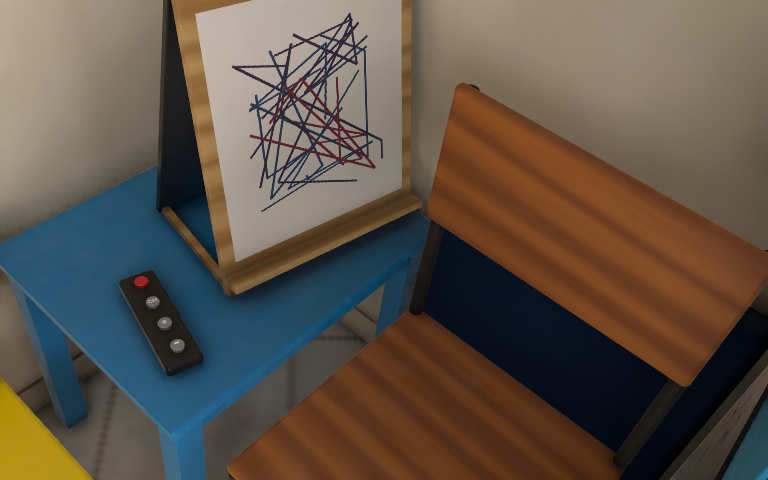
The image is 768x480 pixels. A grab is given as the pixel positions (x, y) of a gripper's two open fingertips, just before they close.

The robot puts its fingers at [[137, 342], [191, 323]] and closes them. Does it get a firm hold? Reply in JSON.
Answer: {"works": true}

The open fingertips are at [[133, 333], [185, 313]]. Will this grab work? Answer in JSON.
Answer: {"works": true}

